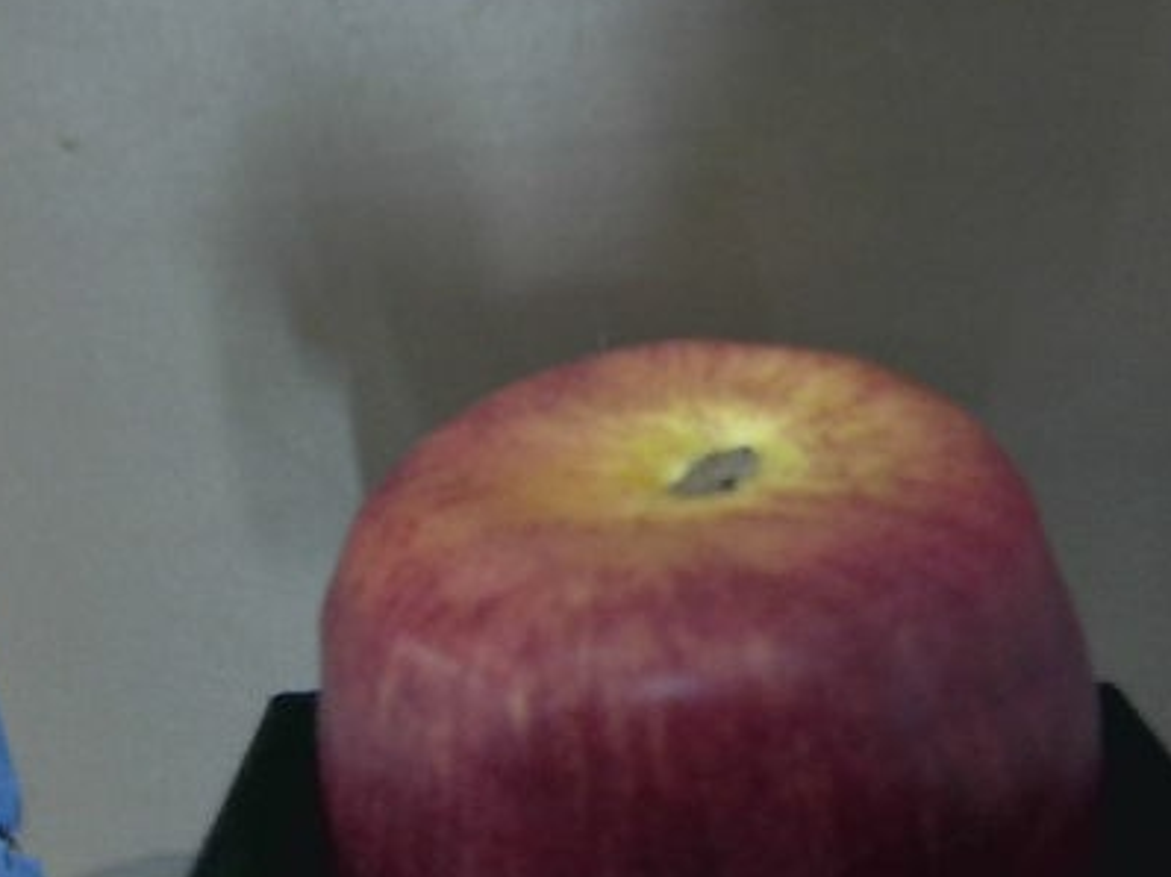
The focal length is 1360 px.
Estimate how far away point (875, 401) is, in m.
0.15
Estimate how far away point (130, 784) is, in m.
0.19
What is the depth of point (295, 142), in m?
0.15
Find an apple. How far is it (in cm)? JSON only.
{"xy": [701, 640], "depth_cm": 11.9}
